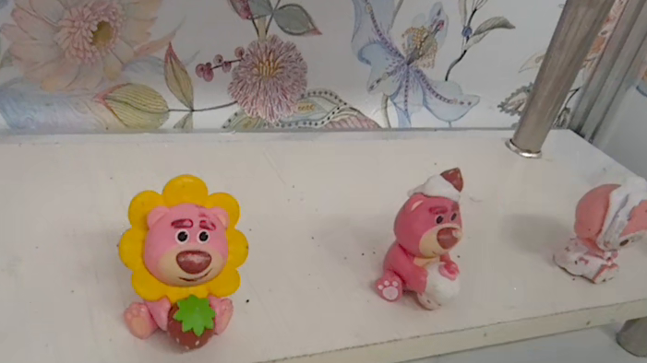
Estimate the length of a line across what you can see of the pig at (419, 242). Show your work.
True span ≈ 5.7 cm
Edges: (415, 299), (425, 183)
Apparent span = √((425 - 415)² + (299 - 183)²) = 116 px
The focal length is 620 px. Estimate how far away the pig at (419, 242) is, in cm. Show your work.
Distance from the camera = focal length · true span / apparent span = 620 · 5.7 / 116 = 30.5 cm
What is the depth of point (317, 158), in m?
0.45
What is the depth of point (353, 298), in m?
0.33
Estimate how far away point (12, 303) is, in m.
0.28
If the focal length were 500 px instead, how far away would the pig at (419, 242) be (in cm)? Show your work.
Distance from the camera = focal length · true span / apparent span = 500 · 5.7 / 116 = 24.6 cm
